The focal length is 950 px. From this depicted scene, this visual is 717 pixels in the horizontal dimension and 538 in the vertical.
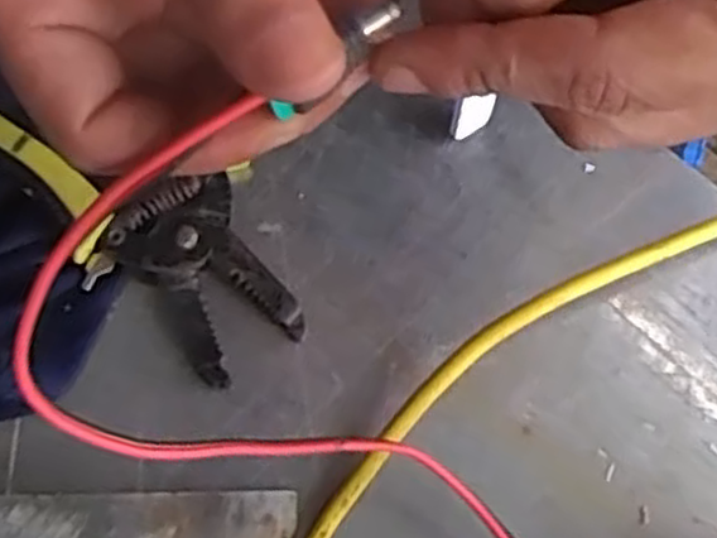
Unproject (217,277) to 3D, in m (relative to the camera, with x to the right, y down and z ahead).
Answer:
(-0.049, 0.002, 0.325)

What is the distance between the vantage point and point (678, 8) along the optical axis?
0.555 feet

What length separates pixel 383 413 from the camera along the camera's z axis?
0.324m

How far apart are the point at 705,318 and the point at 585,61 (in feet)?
0.626

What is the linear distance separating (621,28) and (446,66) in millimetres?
34

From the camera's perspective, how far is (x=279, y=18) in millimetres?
166

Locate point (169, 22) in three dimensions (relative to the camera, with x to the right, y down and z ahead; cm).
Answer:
(-4.4, -5.8, 21.3)

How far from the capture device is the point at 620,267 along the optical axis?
0.316 m

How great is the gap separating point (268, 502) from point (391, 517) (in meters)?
0.039

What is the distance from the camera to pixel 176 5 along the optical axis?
213mm

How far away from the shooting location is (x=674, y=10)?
0.555 feet

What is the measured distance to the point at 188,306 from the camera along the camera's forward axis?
323 mm

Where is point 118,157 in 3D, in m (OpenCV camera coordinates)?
(-0.049, -0.023, 0.188)

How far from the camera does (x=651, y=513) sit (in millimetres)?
317

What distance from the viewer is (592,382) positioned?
0.329 m
